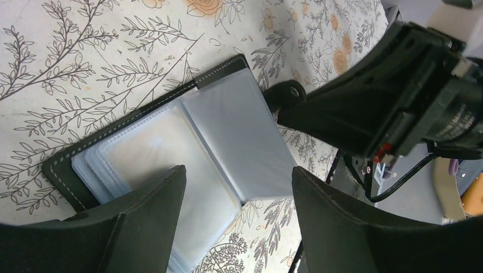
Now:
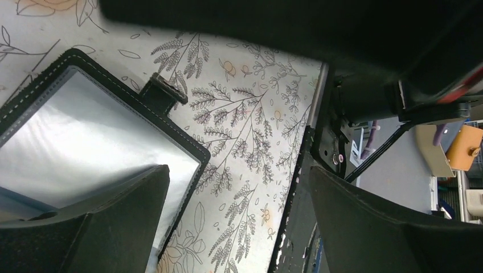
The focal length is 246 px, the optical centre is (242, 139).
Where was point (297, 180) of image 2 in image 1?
[331, 179]
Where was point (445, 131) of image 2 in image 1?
[463, 175]
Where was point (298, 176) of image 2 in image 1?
[332, 175]
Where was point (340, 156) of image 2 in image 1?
[368, 167]
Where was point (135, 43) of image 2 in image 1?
[243, 44]
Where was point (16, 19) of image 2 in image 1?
[186, 16]
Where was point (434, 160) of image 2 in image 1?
[449, 202]
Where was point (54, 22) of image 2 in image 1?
[203, 21]
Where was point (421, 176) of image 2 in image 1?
[434, 216]
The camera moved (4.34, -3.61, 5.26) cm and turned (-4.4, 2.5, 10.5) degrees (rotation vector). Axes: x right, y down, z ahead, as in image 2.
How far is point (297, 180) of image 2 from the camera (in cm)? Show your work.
Match in image 1: (331, 179)
Lens distortion: small
With the camera's turn undone = (331, 179) rotated by (4.4, -2.5, -10.5) degrees = (322, 144)
Disparity in y = 144 - 180 = -36 px
Pixels from centre = 144 - 139 = 5 px
Depth = (focal length · move down - pixels from centre · move ahead) / disparity = (246 · (-3.61) - 5 · 5.26) / (-36) = (-888.06 - 26.3) / (-36) = -914.36 / (-36) = 25.4 cm
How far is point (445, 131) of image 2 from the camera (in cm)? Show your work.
Match in image 1: (463, 175)
Lens distortion: small
With the camera's turn undone = (463, 175) rotated by (4.4, -2.5, -10.5) degrees = (445, 117)
Disparity in y = 117 - 131 = -14 px
Pixels from centre = 117 - 139 = -22 px
Depth = (focal length · move down - pixels from centre · move ahead) / disparity = (246 · (-3.61) - (-22) · 5.26) / (-14) = (-888.06 - (-115.72)) / (-14) = -772.34 / (-14) = 55.2 cm
